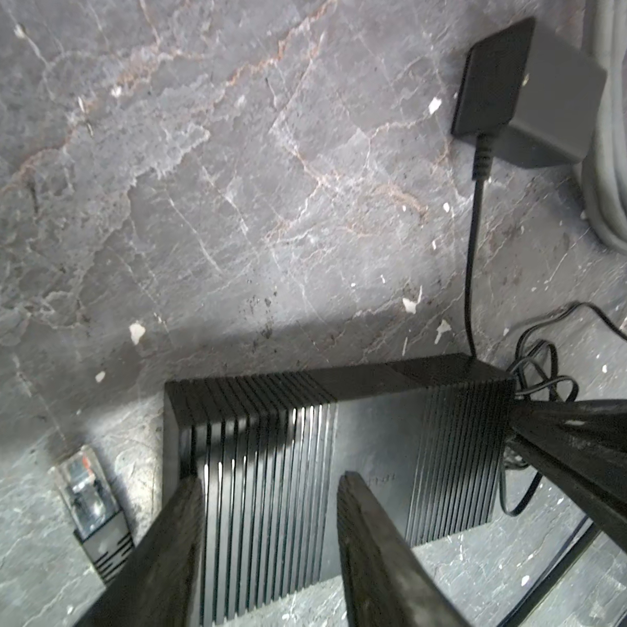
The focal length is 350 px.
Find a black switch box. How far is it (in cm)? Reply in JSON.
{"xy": [533, 83], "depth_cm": 12.4}
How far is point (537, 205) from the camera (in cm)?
17.5
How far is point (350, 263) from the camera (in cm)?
13.7
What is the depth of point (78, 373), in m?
0.106
